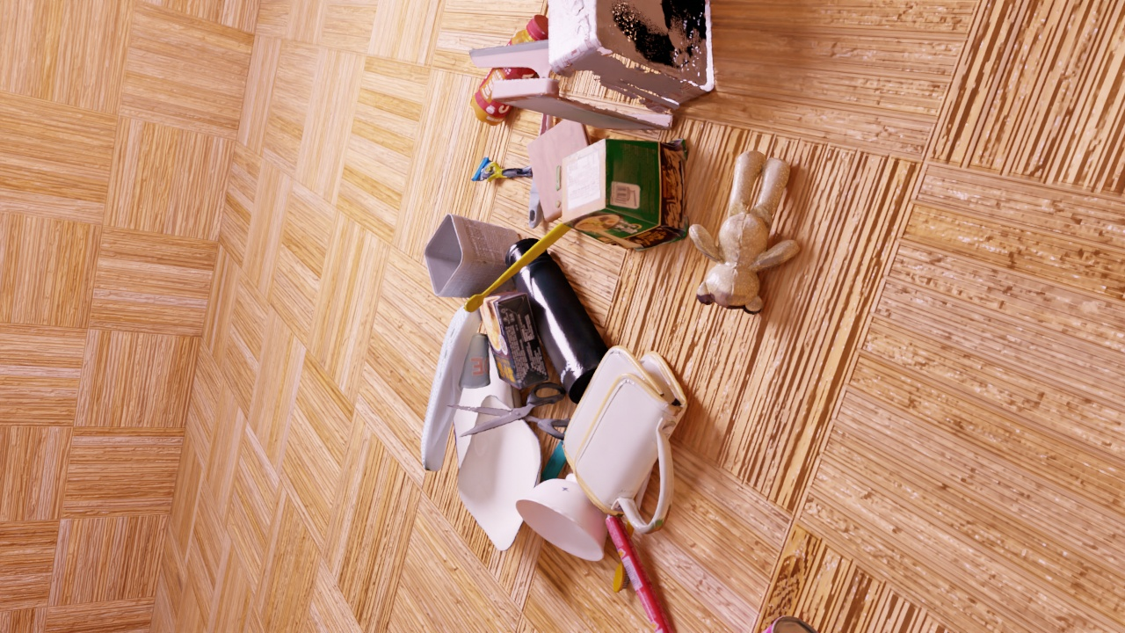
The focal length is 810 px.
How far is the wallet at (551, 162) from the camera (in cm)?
104.1
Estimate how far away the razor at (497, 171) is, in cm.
118.0
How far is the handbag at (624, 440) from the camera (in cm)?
86.5
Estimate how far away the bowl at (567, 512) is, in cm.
94.1
